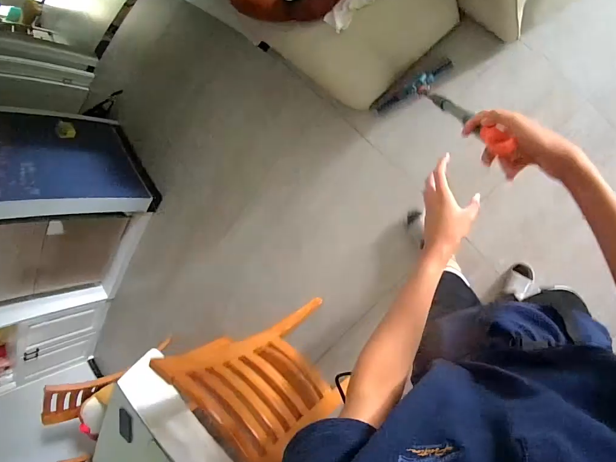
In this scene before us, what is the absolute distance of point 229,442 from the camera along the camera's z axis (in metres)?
0.789

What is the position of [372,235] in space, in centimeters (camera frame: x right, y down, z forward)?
(28.2, 1.9, 161.4)

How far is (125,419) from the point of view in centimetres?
132.0

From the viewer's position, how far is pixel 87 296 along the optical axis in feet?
9.170

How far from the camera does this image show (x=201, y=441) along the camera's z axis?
51.61 inches

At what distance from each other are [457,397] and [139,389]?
144.1 cm

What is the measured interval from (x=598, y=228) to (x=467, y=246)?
1.164 meters

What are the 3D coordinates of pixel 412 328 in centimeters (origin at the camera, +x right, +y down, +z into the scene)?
(14.2, 13.3, 48.3)

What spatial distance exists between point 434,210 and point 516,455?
0.431m

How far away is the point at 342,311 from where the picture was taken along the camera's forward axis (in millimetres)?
1636

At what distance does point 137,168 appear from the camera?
2.229 metres

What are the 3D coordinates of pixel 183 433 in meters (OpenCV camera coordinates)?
(-0.560, 0.790, 1.318)

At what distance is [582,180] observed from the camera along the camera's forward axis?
1.076 ft

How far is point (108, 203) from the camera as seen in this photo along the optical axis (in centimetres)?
218.1

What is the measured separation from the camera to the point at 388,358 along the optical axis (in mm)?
440
